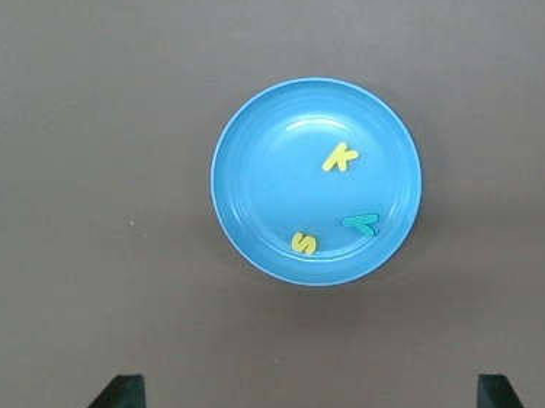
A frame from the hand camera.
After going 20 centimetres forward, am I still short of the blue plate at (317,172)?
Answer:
Yes
